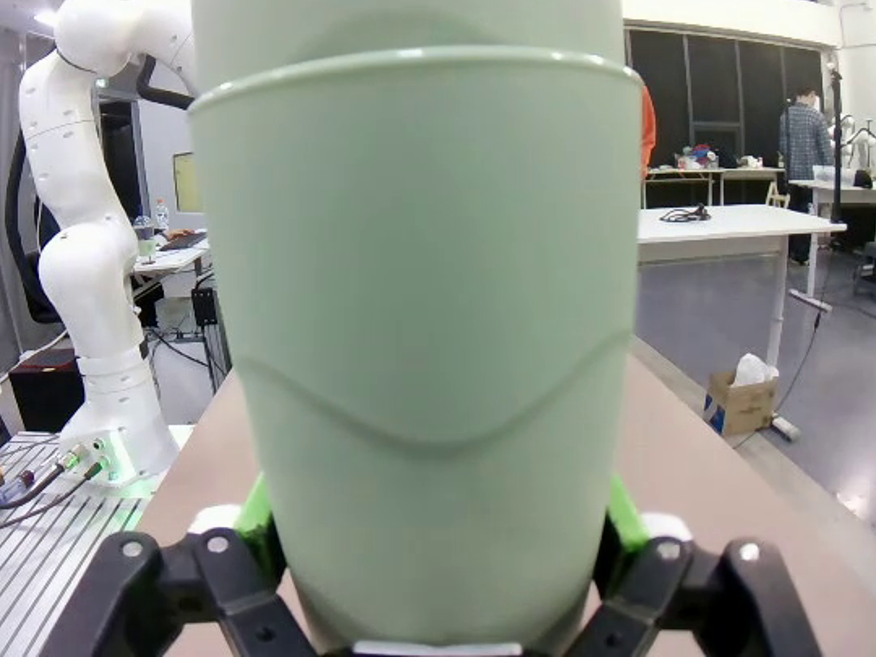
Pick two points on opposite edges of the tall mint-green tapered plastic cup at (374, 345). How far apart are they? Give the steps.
True size ≈ 5.7 cm
Edges: (231, 345), (625, 345)
Size in the image = 625 - 231 = 394 px
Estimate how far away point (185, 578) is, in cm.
9.1
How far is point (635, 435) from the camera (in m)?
0.529
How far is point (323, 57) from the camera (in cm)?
6.6
